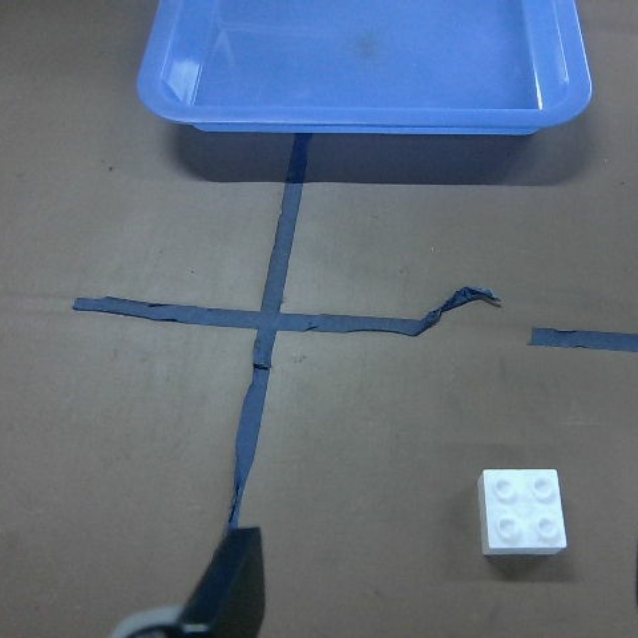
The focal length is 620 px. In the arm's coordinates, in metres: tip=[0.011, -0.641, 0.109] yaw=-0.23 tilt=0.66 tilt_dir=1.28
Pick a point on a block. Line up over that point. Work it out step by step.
Block: at (521, 512)
Going straight down, the gripper lands at: (420, 598)
Offset right in the picture ≈ 0.040 m
Offset up in the picture ≈ 0.029 m
Picture right, in the arm's axes = (cos(yaw), sin(yaw)) = (cos(-0.23), sin(-0.23)) = (0.974, -0.228)
Picture up, in the arm's axes = (-sin(yaw), cos(yaw)) = (0.228, 0.974)
Move = offset right * picture right + offset up * picture up = 0.040 * (0.974, -0.228) + 0.029 * (0.228, 0.974) = (0.046, 0.019) m
Target = tip + move = (0.011, -0.641) + (0.046, 0.019) = (0.057, -0.622) m
Length of the move = sqrt(0.046^2 + 0.019^2) = 0.050 m
Lined up before the move (within 0.02 m)? 0.050 >= 0.02, so no
